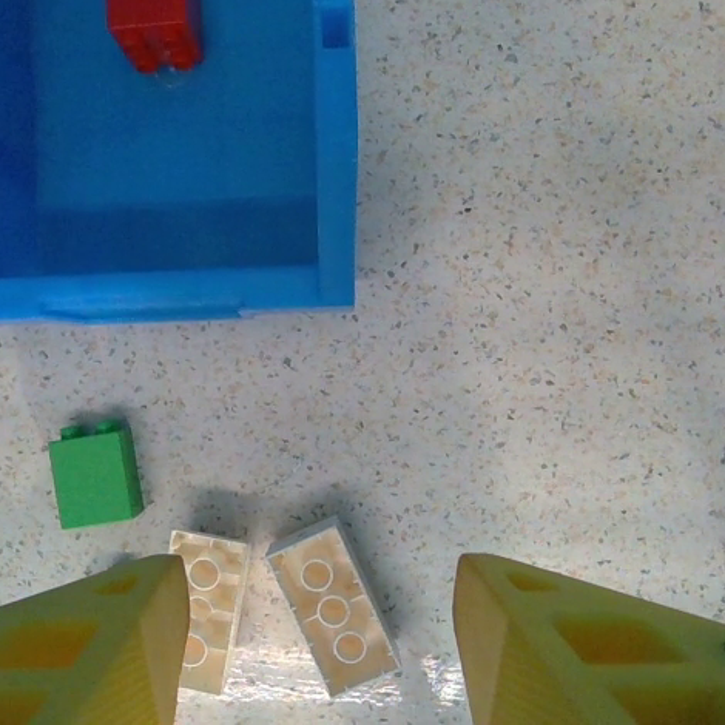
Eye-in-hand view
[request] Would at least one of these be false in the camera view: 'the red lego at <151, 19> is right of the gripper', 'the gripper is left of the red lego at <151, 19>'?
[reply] yes
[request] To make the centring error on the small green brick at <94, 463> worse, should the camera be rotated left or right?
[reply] right
